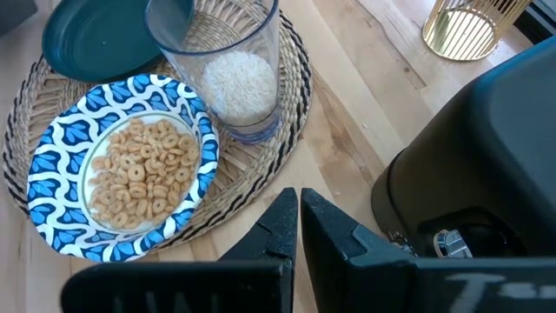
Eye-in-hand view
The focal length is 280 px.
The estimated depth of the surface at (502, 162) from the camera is 4.1 in.
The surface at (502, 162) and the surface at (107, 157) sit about 12.8 in from each other.
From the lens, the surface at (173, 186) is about 10.8 in away.
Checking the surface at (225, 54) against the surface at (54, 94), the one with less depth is the surface at (225, 54).
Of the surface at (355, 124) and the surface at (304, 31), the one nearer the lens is the surface at (355, 124).
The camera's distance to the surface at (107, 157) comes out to 11.6 in.
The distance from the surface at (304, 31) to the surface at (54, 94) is 12.8 in.
